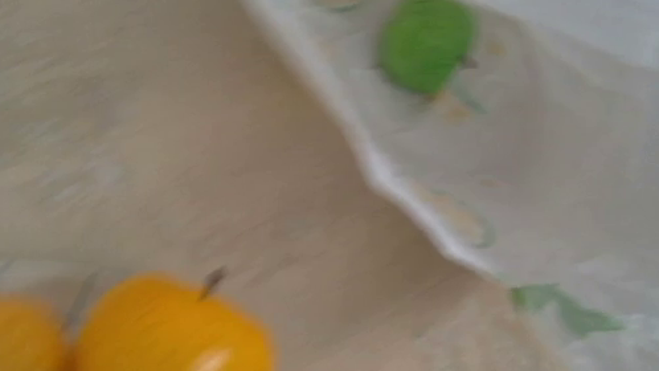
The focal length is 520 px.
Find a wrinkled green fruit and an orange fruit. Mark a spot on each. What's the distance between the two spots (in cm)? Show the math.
Wrinkled green fruit: pixel (429, 35), depth ≈ 37.1 cm
Orange fruit: pixel (196, 359), depth ≈ 18.4 cm
Gap in the image plane ≈ 21.7 cm
Depth gap = 37.1 − 18.4 = 18.7 cm
Total distance = √(gap in the image plane² + depth gap²) = √(21.7² + 18.7²) = 28.6 cm
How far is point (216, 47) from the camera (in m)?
0.351
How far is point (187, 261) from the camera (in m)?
0.279
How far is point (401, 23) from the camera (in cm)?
36.8
